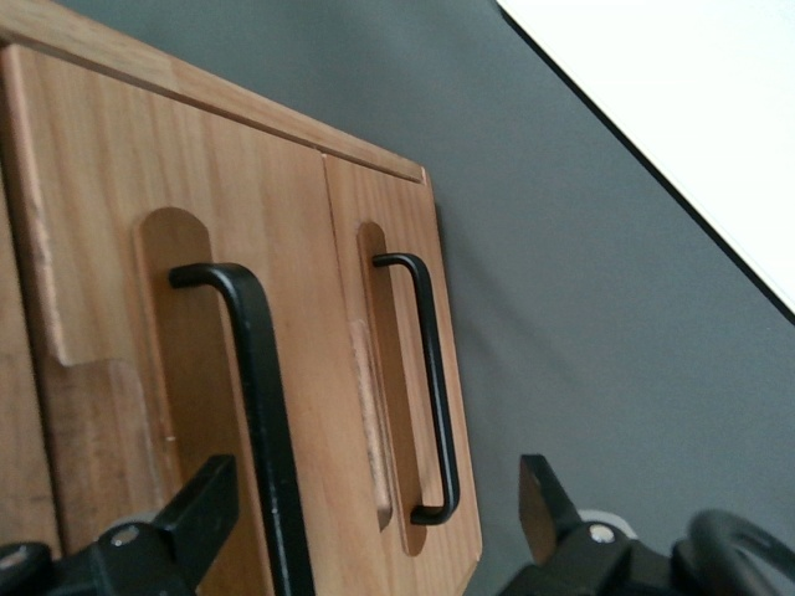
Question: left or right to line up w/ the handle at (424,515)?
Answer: right

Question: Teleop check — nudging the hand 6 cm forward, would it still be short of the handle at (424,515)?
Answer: yes

